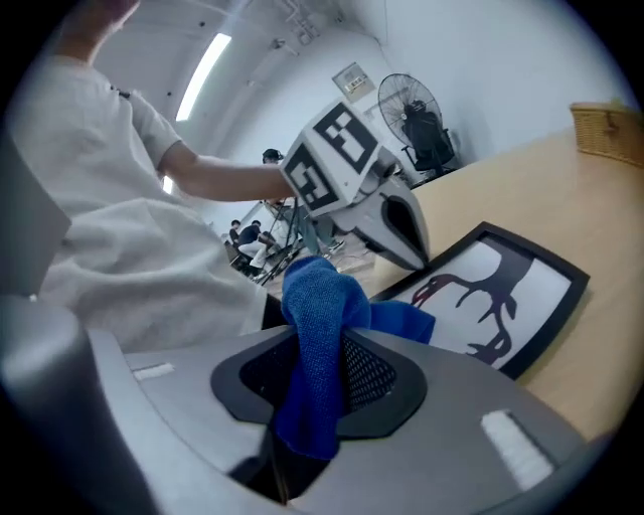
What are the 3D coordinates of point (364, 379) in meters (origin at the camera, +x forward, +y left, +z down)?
(0.071, -0.024, 0.072)

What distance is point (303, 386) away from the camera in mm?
88

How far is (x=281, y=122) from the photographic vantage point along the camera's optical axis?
7.396 ft

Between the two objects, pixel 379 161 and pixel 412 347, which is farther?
pixel 379 161

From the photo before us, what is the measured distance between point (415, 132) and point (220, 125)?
12.407 ft

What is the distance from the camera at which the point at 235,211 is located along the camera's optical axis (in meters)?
3.556

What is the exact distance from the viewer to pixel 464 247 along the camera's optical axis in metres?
0.157

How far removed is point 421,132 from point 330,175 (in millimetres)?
2098

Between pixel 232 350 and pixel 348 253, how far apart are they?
195.2 cm

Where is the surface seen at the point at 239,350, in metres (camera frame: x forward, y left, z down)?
(0.062, 0.040, 0.048)

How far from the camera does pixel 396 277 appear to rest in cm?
20.6

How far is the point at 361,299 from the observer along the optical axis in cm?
11.1

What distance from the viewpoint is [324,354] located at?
0.300ft

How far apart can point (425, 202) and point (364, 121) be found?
0.972 ft

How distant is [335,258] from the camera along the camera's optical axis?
2.096 m

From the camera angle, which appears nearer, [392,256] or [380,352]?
[380,352]

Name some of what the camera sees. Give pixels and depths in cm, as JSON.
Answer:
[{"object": "blue cloth", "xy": [322, 302], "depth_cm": 10.1}]

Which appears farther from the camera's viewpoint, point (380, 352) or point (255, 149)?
point (255, 149)
